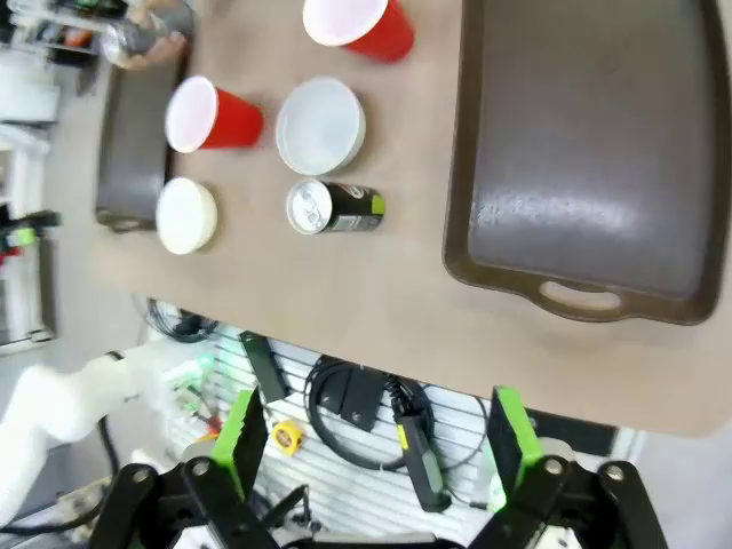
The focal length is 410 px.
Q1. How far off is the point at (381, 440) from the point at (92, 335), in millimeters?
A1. 2792 millimeters

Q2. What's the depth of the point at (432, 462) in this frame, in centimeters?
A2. Depth: 59.8 centimeters.

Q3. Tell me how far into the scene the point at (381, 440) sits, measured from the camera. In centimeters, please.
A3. That's 66.8 centimeters.

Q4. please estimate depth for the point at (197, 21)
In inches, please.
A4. 23.2 inches, roughly.

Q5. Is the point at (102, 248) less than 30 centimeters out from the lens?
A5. no

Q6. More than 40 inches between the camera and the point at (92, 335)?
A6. yes

